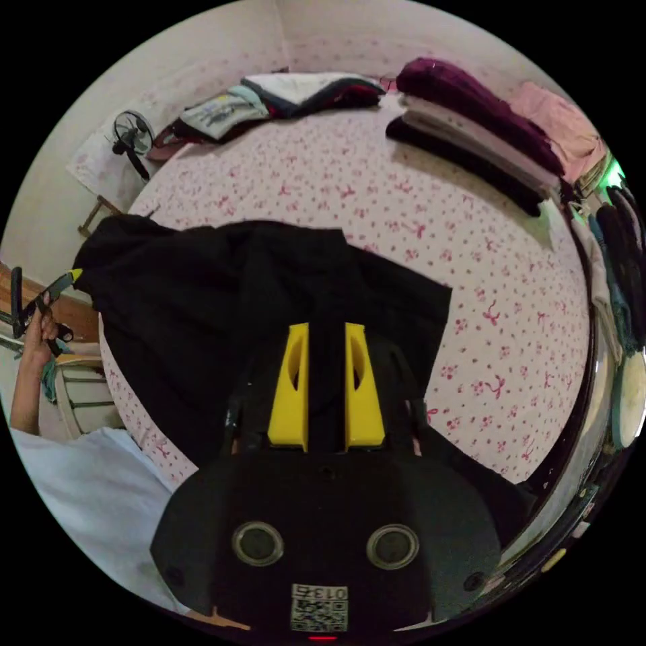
Operator: what depth is point [415, 208] at
Robot: 20.1 centimetres
Operator: what is distance of point [470, 188] to the camera
Robot: 20.4 centimetres
Operator: Looking at this photo, what's the depth of point [416, 242]?
Robot: 19.1 centimetres
Operator: Is point [412, 228] more in the foreground than point [478, 412]? Return a boolean.
Robot: false
Operator: Would point [476, 214] be farther from the viewpoint than point [371, 398]? Return a boolean.
Robot: true
